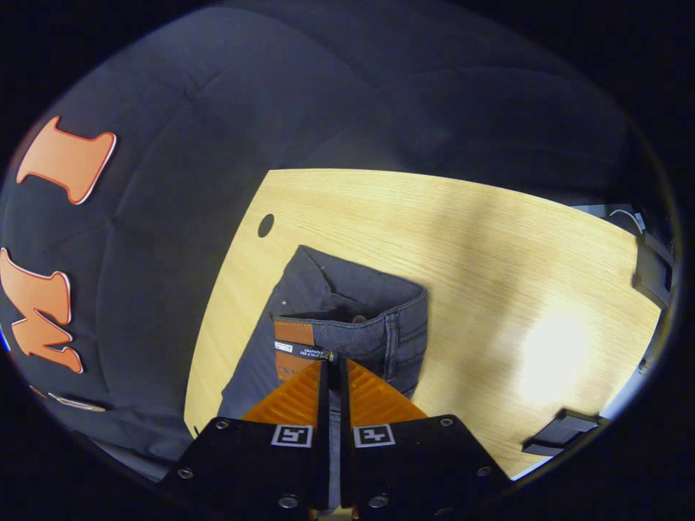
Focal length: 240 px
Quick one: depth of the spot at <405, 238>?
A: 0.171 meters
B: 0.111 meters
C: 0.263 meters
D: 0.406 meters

C: 0.263 meters

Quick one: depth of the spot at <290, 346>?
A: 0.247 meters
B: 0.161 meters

B: 0.161 meters

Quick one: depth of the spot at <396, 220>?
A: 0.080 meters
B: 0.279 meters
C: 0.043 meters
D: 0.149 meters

B: 0.279 meters

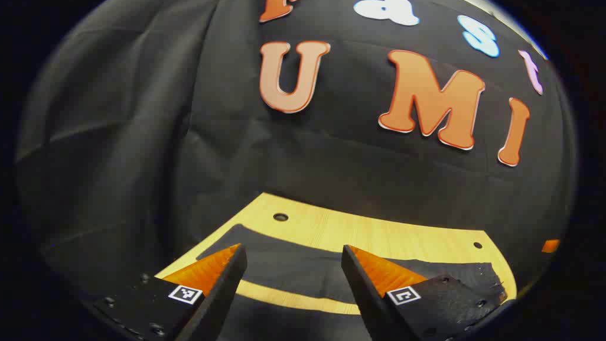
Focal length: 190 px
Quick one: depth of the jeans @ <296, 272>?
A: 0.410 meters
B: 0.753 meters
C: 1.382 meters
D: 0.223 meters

A: 0.410 meters

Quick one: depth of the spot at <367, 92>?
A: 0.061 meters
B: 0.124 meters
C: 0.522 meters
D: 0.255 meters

C: 0.522 meters

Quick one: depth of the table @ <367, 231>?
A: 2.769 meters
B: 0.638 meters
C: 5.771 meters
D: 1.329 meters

B: 0.638 meters

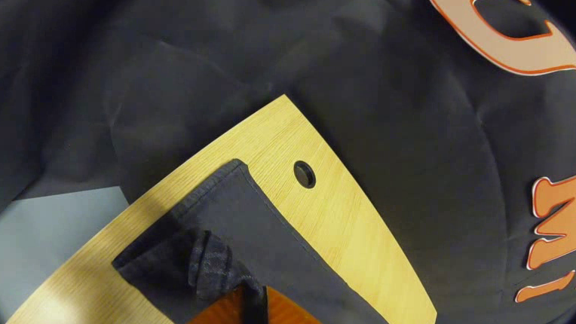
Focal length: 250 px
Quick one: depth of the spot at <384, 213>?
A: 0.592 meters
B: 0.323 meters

A: 0.592 meters

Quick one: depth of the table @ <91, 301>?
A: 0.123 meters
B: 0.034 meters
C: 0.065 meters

A: 0.123 meters

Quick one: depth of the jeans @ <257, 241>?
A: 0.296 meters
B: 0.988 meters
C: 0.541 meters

A: 0.296 meters

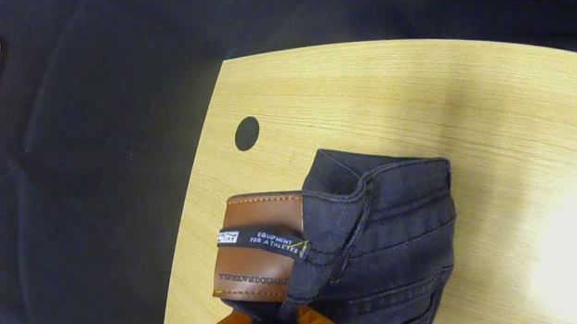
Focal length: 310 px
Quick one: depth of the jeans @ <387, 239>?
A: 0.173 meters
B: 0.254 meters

A: 0.173 meters

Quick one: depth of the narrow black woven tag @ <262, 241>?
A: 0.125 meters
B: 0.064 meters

A: 0.125 meters

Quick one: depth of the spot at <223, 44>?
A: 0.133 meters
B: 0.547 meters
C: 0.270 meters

B: 0.547 meters

